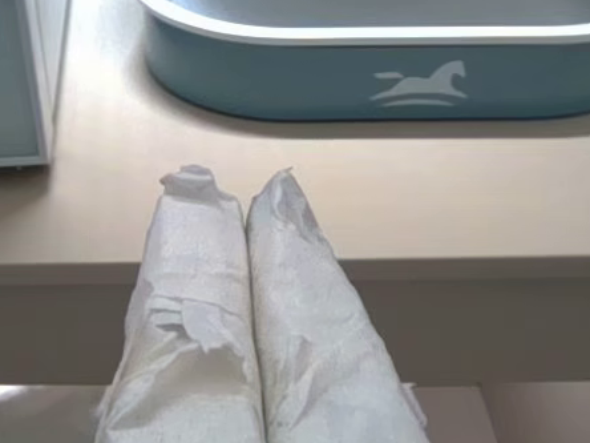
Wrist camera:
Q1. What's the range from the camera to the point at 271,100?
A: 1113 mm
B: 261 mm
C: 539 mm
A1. C

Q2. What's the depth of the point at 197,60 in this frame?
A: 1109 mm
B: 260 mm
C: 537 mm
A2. C

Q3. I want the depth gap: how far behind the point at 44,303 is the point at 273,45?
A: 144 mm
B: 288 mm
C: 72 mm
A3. C

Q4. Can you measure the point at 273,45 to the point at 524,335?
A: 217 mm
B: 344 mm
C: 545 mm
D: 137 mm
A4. A

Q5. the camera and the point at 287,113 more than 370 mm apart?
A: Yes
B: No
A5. A

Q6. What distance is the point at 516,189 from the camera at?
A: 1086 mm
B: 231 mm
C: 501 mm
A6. C

